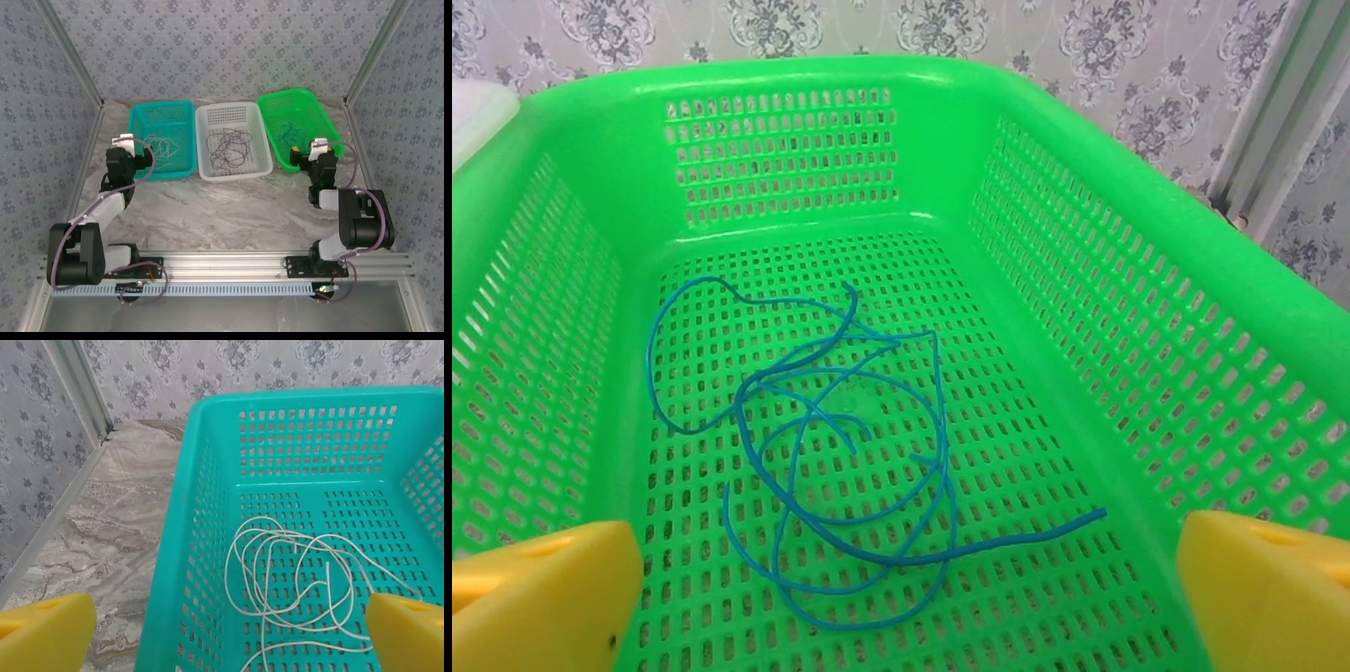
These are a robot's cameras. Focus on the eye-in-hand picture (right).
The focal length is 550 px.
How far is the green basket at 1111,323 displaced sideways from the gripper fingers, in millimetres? It's 85 millimetres right.
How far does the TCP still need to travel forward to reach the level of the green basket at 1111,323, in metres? About 0.136 metres along the axis.
